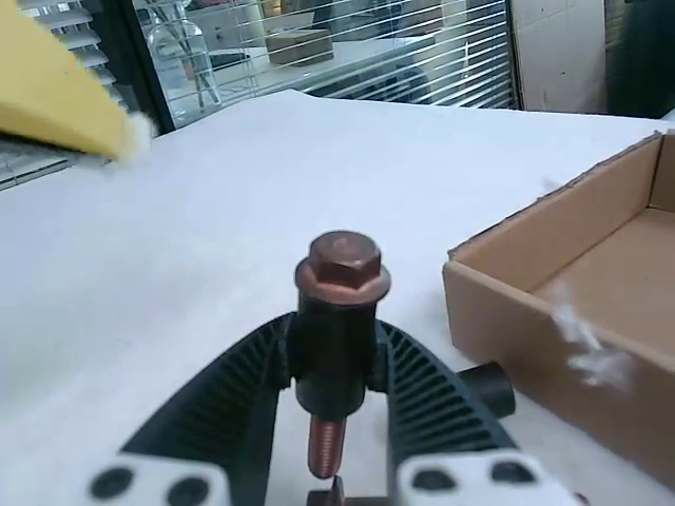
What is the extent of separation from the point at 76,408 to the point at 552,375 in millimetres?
184

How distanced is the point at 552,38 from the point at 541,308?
1.22 meters

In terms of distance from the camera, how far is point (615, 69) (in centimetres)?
139.0

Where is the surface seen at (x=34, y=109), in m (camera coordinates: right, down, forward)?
(-0.070, -0.033, 0.107)

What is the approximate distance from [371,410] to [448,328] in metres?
0.05

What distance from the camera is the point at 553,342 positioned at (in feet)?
0.47

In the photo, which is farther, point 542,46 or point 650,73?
point 650,73

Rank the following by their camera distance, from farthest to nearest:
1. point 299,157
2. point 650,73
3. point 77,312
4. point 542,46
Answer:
point 650,73
point 542,46
point 299,157
point 77,312

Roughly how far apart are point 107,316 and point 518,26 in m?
1.08

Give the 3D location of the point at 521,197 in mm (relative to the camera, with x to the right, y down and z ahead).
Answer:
(109, -35, 297)

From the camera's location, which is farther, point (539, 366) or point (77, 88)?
point (539, 366)

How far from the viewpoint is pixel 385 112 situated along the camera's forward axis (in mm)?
507

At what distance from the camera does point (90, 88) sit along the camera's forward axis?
0.12 meters

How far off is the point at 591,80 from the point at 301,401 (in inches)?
58.75

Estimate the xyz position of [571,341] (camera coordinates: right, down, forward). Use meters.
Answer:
(0.065, 0.025, 0.138)

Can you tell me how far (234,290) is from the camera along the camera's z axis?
0.836ft

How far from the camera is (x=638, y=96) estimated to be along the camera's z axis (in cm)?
147.6

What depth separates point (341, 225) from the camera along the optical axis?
30.2cm

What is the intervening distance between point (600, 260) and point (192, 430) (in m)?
0.21

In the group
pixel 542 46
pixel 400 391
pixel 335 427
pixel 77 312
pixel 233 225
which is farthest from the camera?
pixel 542 46

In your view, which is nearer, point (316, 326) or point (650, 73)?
point (316, 326)

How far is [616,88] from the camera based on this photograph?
1.43 metres

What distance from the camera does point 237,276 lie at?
0.874ft
